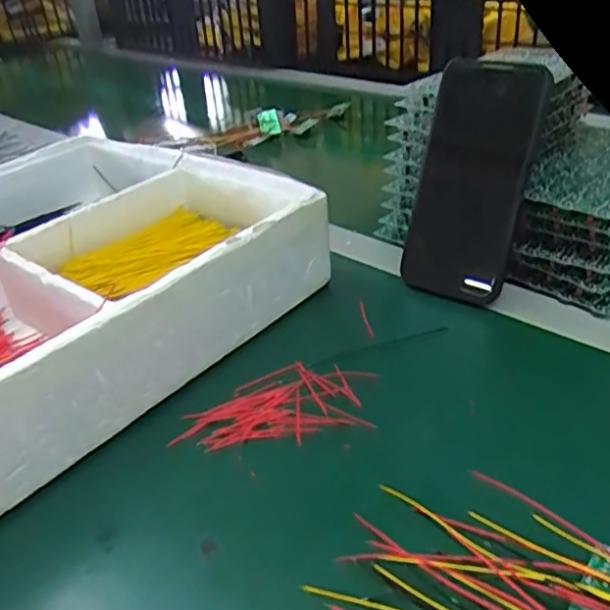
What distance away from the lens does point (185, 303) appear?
39.4cm

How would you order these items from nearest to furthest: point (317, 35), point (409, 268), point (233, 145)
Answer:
point (409, 268) → point (233, 145) → point (317, 35)

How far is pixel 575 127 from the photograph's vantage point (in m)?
0.57

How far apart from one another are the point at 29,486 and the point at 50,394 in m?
0.06

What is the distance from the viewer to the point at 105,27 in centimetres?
139.4

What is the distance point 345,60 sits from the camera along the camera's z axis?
1.11 meters

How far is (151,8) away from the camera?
131.9 centimetres

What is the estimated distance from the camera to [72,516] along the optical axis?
35.2cm

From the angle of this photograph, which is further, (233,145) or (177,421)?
(233,145)

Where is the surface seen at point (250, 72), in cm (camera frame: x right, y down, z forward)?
(-10.5, -45.1, 124.9)

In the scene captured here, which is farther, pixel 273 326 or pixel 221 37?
pixel 221 37

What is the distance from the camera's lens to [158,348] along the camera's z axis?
388 mm

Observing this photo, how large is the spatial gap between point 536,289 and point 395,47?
0.69 m

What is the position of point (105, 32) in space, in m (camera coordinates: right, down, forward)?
(-0.444, -0.606, 1.437)

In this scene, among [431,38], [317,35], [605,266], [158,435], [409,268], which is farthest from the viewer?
[317,35]

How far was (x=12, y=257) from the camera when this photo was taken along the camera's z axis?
0.45 metres

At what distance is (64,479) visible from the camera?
1.207ft

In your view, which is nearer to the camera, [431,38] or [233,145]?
[233,145]

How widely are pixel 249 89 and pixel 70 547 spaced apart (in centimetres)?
103.6

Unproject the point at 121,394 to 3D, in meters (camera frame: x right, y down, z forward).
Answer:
(-0.107, 0.052, 0.377)

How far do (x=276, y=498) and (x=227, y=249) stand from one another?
158 millimetres

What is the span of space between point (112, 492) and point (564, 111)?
47.5 cm

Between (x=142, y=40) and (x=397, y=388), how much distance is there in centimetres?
126.1
